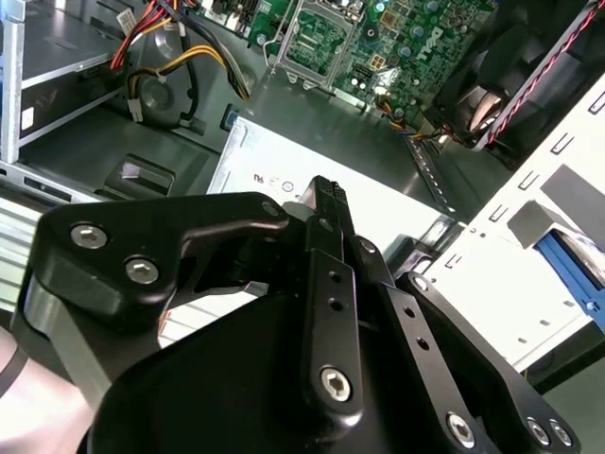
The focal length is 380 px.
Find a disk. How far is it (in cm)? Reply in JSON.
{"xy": [577, 274], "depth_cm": 31.8}
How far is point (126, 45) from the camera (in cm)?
26.6
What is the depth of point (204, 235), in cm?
9.3
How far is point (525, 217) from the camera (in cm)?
38.3
